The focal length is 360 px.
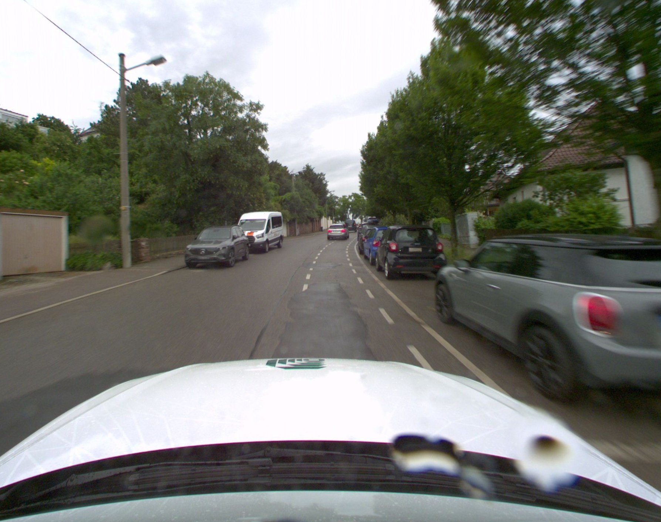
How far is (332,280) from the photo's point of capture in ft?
33.6

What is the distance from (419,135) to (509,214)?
25.6ft

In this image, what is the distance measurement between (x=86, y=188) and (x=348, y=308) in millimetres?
20881

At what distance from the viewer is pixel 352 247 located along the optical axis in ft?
78.3

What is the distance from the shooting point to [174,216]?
84.8 feet

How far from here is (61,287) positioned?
9.09 meters

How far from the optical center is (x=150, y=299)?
772 cm

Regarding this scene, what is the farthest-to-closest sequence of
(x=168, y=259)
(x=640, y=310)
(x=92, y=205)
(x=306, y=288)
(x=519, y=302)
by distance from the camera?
(x=92, y=205) > (x=168, y=259) > (x=306, y=288) > (x=519, y=302) > (x=640, y=310)

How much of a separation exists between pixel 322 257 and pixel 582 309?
14.3 meters

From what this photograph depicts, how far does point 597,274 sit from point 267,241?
1868 cm

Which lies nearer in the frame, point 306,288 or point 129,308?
point 129,308

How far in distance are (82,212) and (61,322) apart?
1721 cm

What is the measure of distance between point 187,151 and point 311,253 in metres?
13.5

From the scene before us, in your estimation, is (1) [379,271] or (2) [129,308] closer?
(2) [129,308]

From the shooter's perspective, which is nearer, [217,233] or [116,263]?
[116,263]

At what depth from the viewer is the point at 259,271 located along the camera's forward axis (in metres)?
12.4

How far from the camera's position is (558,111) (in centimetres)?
608

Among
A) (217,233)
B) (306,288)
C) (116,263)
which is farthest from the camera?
(217,233)

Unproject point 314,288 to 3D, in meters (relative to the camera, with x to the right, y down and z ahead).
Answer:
(-0.46, 0.66, 8.94)

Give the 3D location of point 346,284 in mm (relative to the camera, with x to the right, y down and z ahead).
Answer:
(337, 579, 9650)

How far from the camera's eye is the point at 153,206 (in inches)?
1166

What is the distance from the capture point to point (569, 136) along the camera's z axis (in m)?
6.39

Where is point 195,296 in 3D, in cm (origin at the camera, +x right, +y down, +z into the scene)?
(-316, 80, 807)
